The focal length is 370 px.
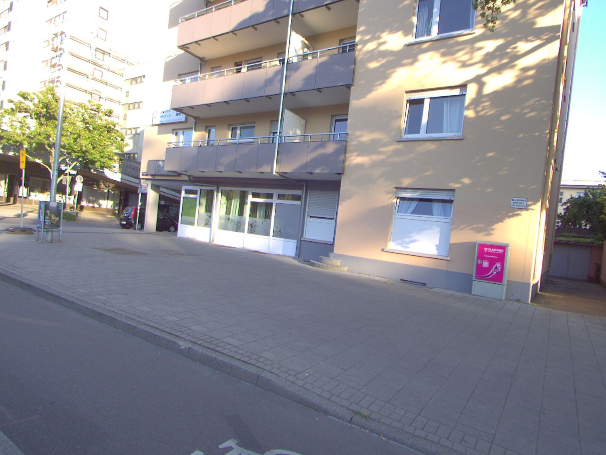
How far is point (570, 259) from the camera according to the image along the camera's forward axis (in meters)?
24.4

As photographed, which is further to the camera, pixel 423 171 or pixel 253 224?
pixel 253 224

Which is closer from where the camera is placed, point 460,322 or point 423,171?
point 460,322

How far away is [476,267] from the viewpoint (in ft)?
30.5

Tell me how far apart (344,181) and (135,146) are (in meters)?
49.6

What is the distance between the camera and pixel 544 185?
916cm

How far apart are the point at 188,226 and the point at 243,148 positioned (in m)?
6.32

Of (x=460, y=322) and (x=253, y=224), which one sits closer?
(x=460, y=322)

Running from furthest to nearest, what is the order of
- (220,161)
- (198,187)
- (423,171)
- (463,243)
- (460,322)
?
(198,187), (220,161), (423,171), (463,243), (460,322)

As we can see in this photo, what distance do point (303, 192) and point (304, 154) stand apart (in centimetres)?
219

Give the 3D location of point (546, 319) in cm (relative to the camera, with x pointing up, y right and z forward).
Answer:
(-178, 490, 732)

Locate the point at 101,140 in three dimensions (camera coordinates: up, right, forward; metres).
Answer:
(7.05, -16.92, 32.21)

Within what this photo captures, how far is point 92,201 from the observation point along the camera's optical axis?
1904 inches

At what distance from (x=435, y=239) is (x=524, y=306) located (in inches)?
109

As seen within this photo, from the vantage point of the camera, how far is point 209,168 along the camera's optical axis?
15699 mm

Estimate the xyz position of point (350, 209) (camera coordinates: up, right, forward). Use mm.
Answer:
(539, 1515, 11899)

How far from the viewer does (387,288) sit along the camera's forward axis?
9337mm

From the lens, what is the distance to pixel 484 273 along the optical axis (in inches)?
361

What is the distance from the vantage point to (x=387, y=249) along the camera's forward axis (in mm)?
11070

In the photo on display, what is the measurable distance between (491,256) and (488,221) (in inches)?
37.6

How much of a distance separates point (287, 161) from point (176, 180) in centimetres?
860

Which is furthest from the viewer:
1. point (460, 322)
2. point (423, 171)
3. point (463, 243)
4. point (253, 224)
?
point (253, 224)

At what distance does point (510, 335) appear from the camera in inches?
236
